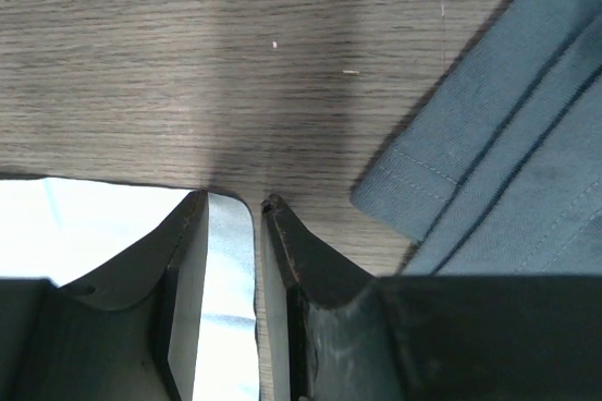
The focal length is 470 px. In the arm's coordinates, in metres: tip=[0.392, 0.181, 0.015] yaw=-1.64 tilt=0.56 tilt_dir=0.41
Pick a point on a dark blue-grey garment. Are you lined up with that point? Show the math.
Dark blue-grey garment: at (539, 177)
Going straight down, the gripper lands at: (234, 197)
Error right in the image ≈ 0.083 m
Error up in the image ≈ 0.022 m
Image right, in the arm's axes = (cos(yaw), sin(yaw)) = (cos(-1.64), sin(-1.64)) = (-0.069, -0.998)
Image up, in the arm's axes = (-sin(yaw), cos(yaw)) = (0.998, -0.069)
Move = error right * image right + error up * image up = 0.083 * (-0.069, -0.998) + 0.022 * (0.998, -0.069) = (0.016, -0.084) m
New position = tip + move = (0.392, 0.181) + (0.016, -0.084) = (0.408, 0.097) m
Distance to move = sqrt(0.016^2 + (-0.084)^2) = 0.086 m
Lined up (within 0.02 m)? 0.086 >= 0.02, so no
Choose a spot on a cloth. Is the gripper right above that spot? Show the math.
Cloth: at (45, 227)
Going straight down, the gripper lands at: (234, 197)
Error right in the image ≈ -0.076 m
Error up in the image ≈ -0.025 m
Image right, in the arm's axes = (cos(yaw), sin(yaw)) = (cos(-1.64), sin(-1.64)) = (-0.069, -0.998)
Image up, in the arm's axes = (-sin(yaw), cos(yaw)) = (0.998, -0.069)
Move = error right * image right + error up * image up = -0.076 * (-0.069, -0.998) + (-0.025) * (0.998, -0.069) = (-0.020, 0.078) m
New position = tip + move = (0.392, 0.181) + (-0.020, 0.078) = (0.372, 0.259) m
Distance to move = sqrt((-0.020)^2 + 0.078^2) = 0.081 m
Lined up (within 0.02 m)? 0.081 >= 0.02, so no
